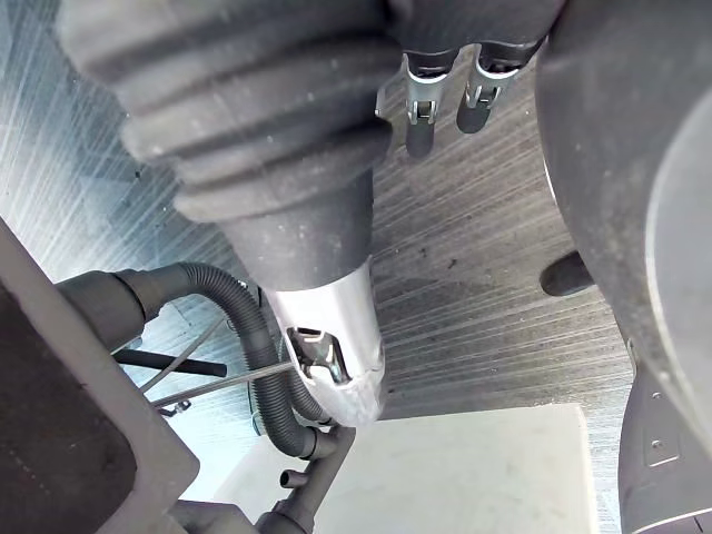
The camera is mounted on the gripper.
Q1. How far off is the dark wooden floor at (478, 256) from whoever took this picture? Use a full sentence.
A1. The camera is separated from the dark wooden floor at (478, 256) by 25.6 inches.

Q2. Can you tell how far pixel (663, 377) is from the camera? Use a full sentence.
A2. From the lens, pixel (663, 377) is about 3.2 inches away.

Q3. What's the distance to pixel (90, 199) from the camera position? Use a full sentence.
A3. The distance between the lens and pixel (90, 199) is 42.4 inches.

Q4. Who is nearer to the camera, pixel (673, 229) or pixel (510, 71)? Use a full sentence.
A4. Depth-wise, of pixel (673, 229) and pixel (510, 71), the nearer is pixel (673, 229).

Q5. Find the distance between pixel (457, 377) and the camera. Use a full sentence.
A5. From where the picture was taken, pixel (457, 377) is about 30.3 inches away.

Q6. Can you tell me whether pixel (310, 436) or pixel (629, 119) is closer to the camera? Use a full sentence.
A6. Between pixel (310, 436) and pixel (629, 119), the lens is nearest to pixel (629, 119).

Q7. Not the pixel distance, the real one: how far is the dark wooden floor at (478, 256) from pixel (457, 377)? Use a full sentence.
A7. The distance separating the dark wooden floor at (478, 256) and pixel (457, 377) is roughly 11.6 inches.

